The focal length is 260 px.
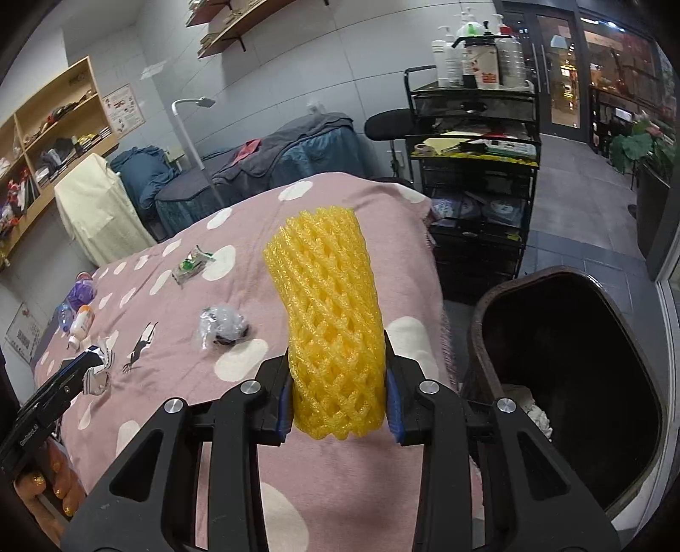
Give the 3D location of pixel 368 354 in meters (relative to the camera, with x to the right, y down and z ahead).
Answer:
(0.009, 0.026, 0.084)

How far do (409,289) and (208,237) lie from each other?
1.385 ft

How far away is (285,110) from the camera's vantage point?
136.2 cm

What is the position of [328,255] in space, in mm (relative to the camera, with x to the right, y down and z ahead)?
(-5, -7, 96)

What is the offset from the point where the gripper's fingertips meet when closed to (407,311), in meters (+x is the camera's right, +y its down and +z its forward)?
(0.058, -0.004, 0.098)

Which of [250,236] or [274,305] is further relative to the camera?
[250,236]

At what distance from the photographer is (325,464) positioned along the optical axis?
5.15 inches

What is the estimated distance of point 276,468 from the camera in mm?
133

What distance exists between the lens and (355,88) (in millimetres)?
1052

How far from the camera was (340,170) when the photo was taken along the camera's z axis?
3.481ft

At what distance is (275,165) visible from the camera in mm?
847

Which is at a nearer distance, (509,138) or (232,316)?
(232,316)

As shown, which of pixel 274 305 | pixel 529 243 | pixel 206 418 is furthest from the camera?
pixel 529 243

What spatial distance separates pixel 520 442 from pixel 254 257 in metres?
0.373

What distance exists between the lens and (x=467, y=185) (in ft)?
2.259

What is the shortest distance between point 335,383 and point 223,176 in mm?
998

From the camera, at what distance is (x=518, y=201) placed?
1.993ft

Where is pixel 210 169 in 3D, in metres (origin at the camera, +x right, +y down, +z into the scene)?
(-0.823, -0.664, 1.399)

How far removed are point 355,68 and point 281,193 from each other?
99.6 cm

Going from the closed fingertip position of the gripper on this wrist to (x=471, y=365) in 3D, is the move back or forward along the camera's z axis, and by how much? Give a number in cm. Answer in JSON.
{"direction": "forward", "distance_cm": 9.5}

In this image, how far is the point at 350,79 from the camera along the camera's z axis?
3.368 feet

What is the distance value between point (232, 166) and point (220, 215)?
474mm

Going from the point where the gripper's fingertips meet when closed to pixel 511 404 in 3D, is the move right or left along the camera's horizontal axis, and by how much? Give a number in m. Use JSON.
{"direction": "right", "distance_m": 0.050}

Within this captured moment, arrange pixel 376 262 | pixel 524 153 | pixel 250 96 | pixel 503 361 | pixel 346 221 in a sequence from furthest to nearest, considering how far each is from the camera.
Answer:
pixel 250 96 → pixel 524 153 → pixel 503 361 → pixel 376 262 → pixel 346 221

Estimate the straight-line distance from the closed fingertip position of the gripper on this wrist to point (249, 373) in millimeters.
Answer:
151

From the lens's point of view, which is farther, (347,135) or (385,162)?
(385,162)

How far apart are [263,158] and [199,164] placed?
0.768ft
